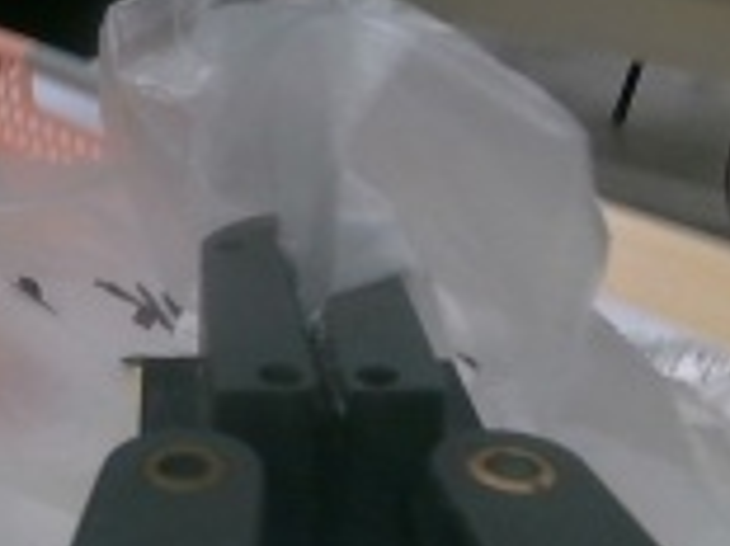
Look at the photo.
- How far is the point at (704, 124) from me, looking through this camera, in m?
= 1.972
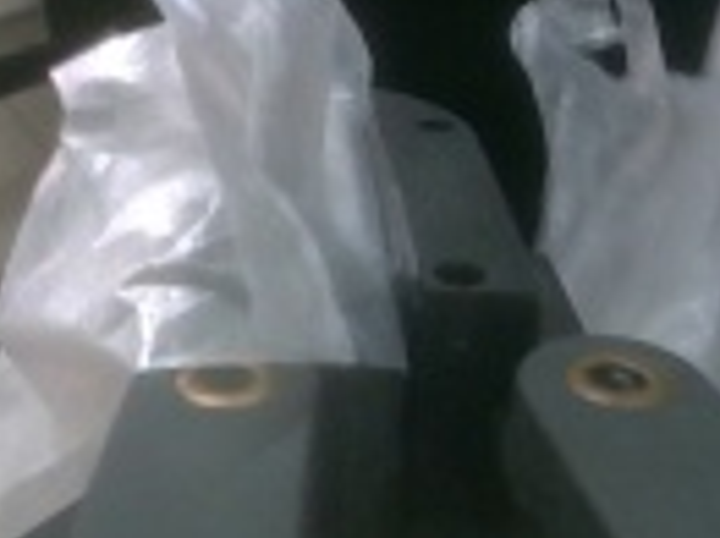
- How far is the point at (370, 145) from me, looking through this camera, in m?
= 0.102
